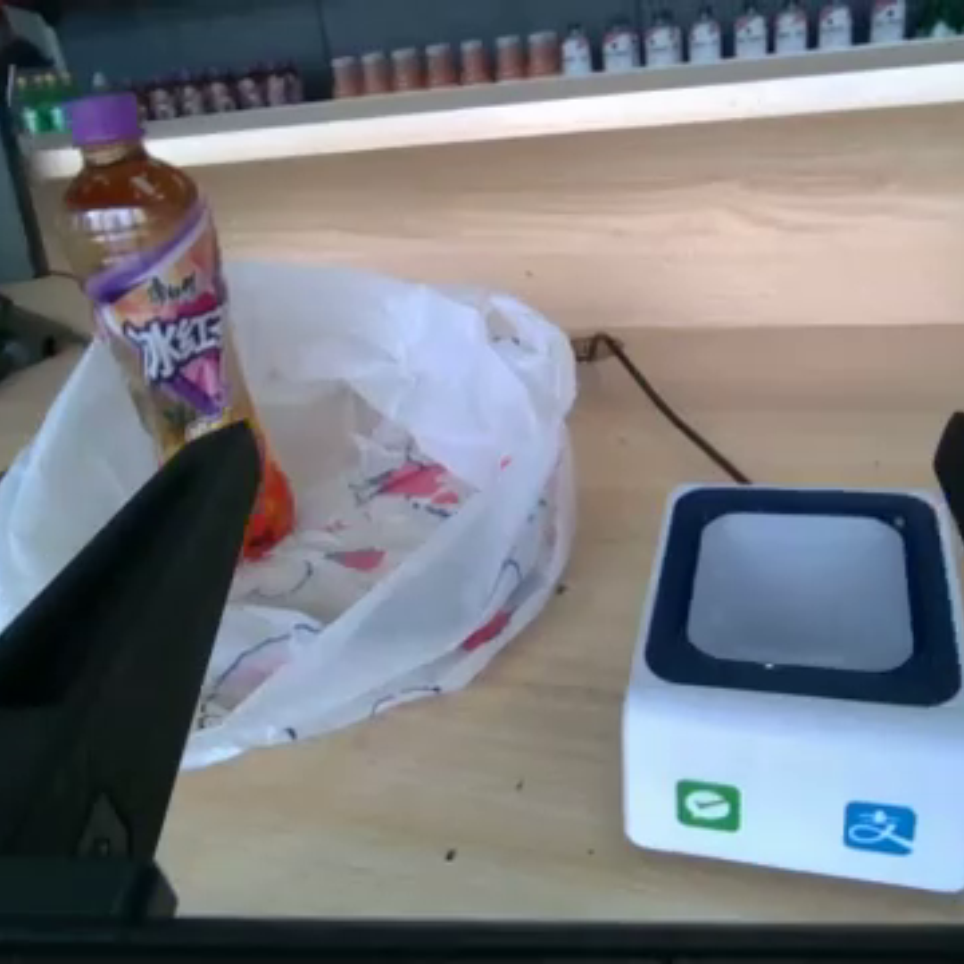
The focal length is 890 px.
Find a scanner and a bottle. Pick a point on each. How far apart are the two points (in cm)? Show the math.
Scanner: at (807, 681), depth ~ 25.7 cm
Bottle: at (162, 317), depth ~ 39.5 cm
Offset in the image plane ~ 28.0 cm
Depth offset = 39.5 - 25.7 = 13.8 cm
Total distance = sqrt(offset in the image plane**2 + depth offset**2) = sqrt(28.0**2 + 13.8**2) = 31.2 cm
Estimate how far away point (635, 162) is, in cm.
61.0
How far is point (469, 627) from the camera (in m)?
0.361
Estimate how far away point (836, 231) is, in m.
0.598
